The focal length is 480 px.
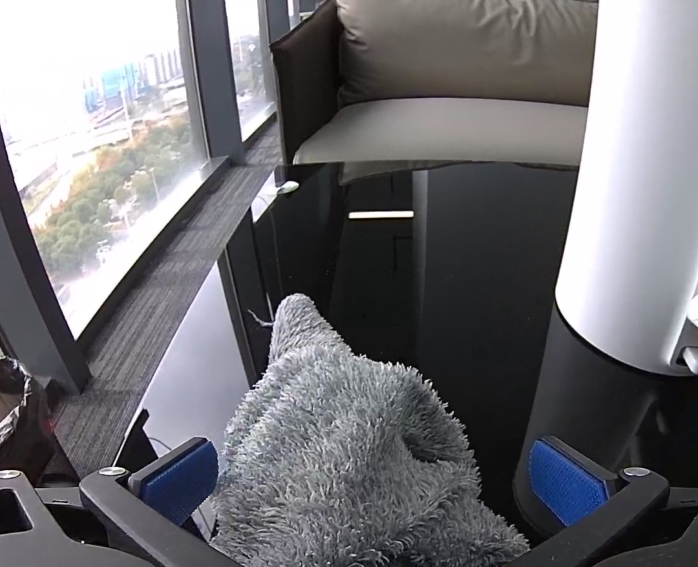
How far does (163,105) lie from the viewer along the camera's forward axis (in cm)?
191.4

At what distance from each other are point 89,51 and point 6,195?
0.789m

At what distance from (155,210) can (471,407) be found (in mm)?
1828

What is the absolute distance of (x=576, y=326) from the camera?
0.997 ft

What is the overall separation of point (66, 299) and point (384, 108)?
40.78 inches

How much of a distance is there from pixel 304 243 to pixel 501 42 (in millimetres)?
1141

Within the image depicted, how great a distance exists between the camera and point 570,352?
289mm

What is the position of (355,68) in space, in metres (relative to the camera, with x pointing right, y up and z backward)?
(0.011, 0.649, -1.366)

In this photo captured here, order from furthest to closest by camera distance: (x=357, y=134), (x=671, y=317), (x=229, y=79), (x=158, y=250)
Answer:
(x=229, y=79), (x=158, y=250), (x=357, y=134), (x=671, y=317)

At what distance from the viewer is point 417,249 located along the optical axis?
0.429 meters

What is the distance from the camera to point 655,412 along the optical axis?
0.235 m

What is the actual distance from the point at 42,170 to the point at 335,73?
2.943 feet

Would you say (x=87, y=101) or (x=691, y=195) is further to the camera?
(x=87, y=101)

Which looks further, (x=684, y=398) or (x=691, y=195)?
(x=684, y=398)

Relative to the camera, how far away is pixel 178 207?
1848 millimetres

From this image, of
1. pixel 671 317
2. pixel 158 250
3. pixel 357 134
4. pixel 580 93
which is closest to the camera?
pixel 671 317

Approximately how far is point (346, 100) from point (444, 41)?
36.3cm

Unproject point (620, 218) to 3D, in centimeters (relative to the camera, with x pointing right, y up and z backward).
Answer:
(15.3, 4.0, -24.5)

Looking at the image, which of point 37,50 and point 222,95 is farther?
point 222,95

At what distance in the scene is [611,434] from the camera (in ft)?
0.743

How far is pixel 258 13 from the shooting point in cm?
332.9

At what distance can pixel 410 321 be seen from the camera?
335 mm

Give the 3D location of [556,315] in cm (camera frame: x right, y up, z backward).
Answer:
(14.8, -2.1, -32.5)
